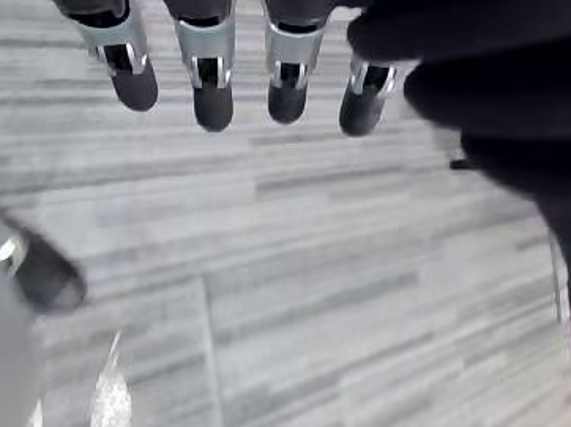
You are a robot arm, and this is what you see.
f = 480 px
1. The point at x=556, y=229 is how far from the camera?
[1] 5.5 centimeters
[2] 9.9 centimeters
2
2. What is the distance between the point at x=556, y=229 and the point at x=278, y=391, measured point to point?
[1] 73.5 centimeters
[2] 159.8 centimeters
1
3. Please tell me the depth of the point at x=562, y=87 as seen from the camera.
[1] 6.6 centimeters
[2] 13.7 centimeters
1
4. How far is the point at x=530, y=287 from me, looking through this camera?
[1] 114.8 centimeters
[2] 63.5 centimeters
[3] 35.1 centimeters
1
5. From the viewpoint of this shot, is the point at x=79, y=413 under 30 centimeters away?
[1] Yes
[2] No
2
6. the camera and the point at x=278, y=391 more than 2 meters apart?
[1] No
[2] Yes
1
